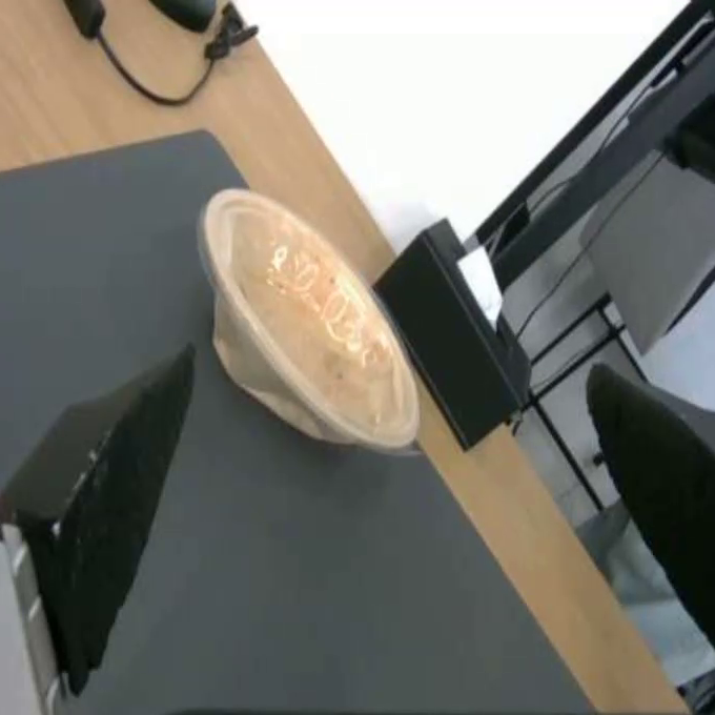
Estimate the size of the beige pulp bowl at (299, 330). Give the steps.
True span: about 13.9 cm
Edges: (237, 383), (361, 278)
Span in pixels = sqrt((361 - 237)^2 + (383 - 278)^2) = 162 px
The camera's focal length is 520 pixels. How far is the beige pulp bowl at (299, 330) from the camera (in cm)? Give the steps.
Depth = focal length * true span / span in pixels = 520 * 13.9 / 162 = 44.6 cm
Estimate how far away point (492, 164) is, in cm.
72.5
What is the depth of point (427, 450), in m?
0.579
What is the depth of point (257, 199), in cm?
40.0
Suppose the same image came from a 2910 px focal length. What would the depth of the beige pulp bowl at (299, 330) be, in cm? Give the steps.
Depth = focal length * true span / span in pixels = 2910 * 13.9 / 162 = 249.7 cm
